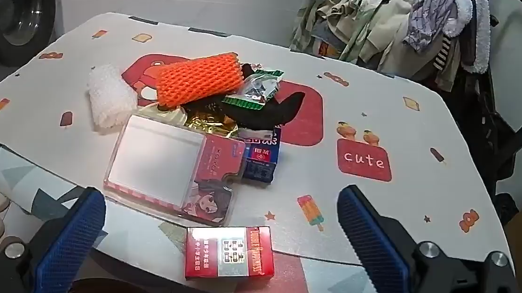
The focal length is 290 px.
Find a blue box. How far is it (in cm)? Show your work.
Pixel: (262, 158)
Endpoints: (245, 151), (277, 156)
Size in pixels = √((277 − 245)² + (156 − 151)²) = 32 px
Real size ≈ 4.0 cm
Distance = focal length × real size / size in pixels = 290 × 4.0 / 32 = 36.2 cm
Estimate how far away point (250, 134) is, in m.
0.36
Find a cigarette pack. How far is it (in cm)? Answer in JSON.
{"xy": [228, 252], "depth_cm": 26.4}
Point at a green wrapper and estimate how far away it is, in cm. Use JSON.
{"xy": [255, 91], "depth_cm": 38.1}
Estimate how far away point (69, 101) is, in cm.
45.9
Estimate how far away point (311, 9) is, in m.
1.15
